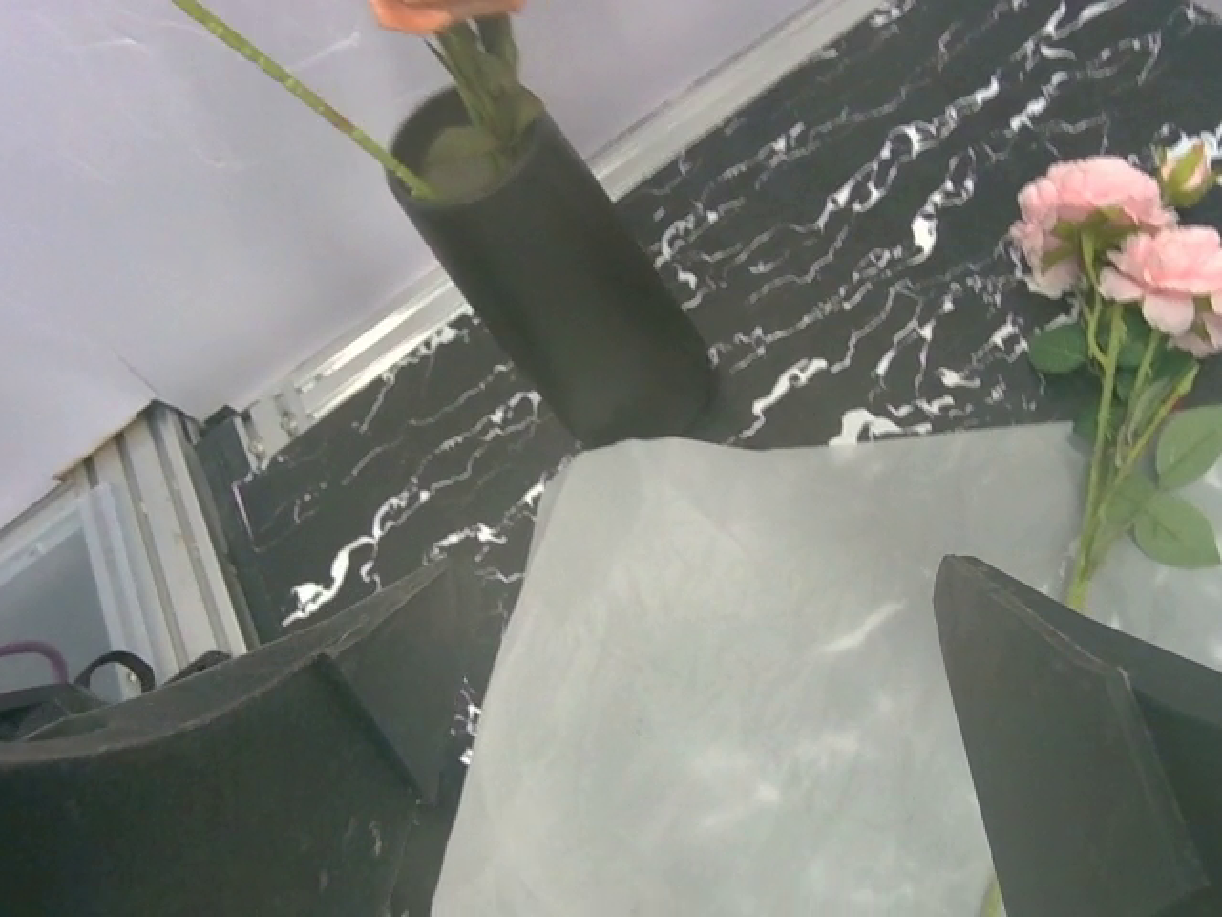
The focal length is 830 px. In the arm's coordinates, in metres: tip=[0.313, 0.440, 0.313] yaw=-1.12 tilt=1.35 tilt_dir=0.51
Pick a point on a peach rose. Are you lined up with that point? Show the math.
Peach rose: pixel (1177, 272)
Going straight down, the gripper lands at: (866, 767)
Offset right in the picture ~ 0.174 m
Offset up in the picture ~ 0.207 m
Picture right, in the arm's axes = (cos(yaw), sin(yaw)) = (cos(-1.12), sin(-1.12)) = (0.436, -0.900)
Picture up, in the arm's axes = (-sin(yaw), cos(yaw)) = (0.900, 0.436)
Move = offset right * picture right + offset up * picture up = 0.174 * (0.436, -0.900) + 0.207 * (0.900, 0.436) = (0.262, -0.066) m
Target = tip + move = (0.313, 0.440) + (0.262, -0.066) = (0.575, 0.374) m
Distance to move = sqrt(0.262**2 + (-0.066)**2) = 0.270 m
Lined up (within 0.02 m)? 0.270 >= 0.02, so no
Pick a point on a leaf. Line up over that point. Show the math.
Leaf: pixel (1200, 430)
Going straight down, the gripper lands at: (866, 767)
Offset right in the picture ~ 0.180 m
Offset up in the picture ~ 0.147 m
Picture right, in the arm's axes = (cos(yaw), sin(yaw)) = (cos(-1.12), sin(-1.12)) = (0.436, -0.900)
Picture up, in the arm's axes = (-sin(yaw), cos(yaw)) = (0.900, 0.436)
Move = offset right * picture right + offset up * picture up = 0.180 * (0.436, -0.900) + 0.147 * (0.900, 0.436) = (0.211, -0.098) m
Target = tip + move = (0.313, 0.440) + (0.211, -0.098) = (0.524, 0.342) m
Distance to move = sqrt(0.211**2 + (-0.098)**2) = 0.233 m
Lined up already (within 0.02 m)? 0.233 >= 0.02, so no
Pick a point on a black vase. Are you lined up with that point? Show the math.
Black vase: pixel (548, 266)
Going straight down, the gripper lands at: (866, 767)
Offset right in the picture ~ -0.102 m
Offset up in the picture ~ 0.191 m
Picture right, in the arm's axes = (cos(yaw), sin(yaw)) = (cos(-1.12), sin(-1.12)) = (0.436, -0.900)
Picture up, in the arm's axes = (-sin(yaw), cos(yaw)) = (0.900, 0.436)
Move = offset right * picture right + offset up * picture up = -0.102 * (0.436, -0.900) + 0.191 * (0.900, 0.436) = (0.127, 0.175) m
Target = tip + move = (0.313, 0.440) + (0.127, 0.175) = (0.440, 0.615) m
Distance to move = sqrt(0.127**2 + 0.175**2) = 0.216 m
Lined up (within 0.02 m)? 0.216 >= 0.02, so no
